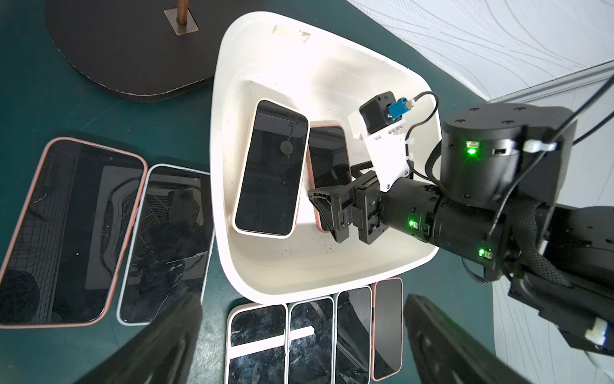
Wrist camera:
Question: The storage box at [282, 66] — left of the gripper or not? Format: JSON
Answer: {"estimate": true}

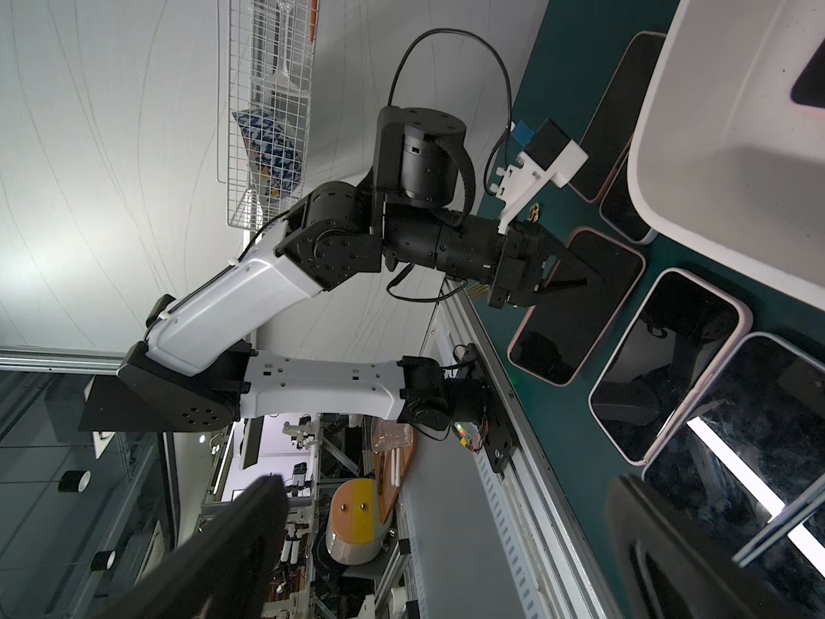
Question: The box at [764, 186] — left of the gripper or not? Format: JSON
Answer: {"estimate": false}

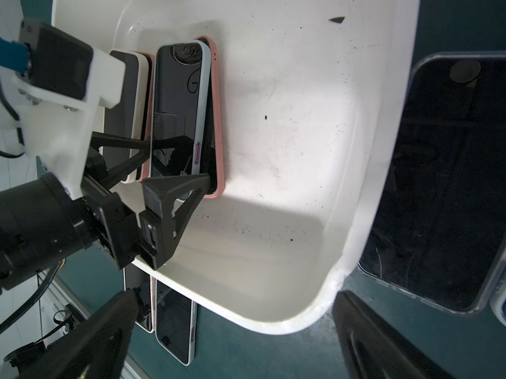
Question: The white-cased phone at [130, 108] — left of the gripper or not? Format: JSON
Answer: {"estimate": true}

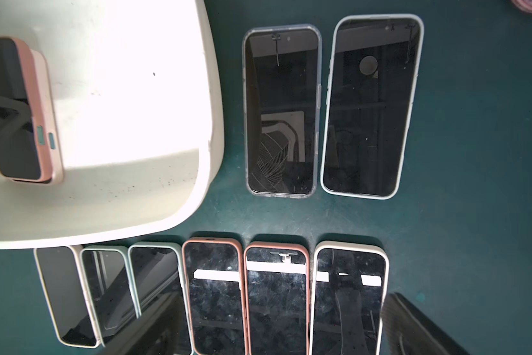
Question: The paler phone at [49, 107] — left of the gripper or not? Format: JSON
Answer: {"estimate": true}

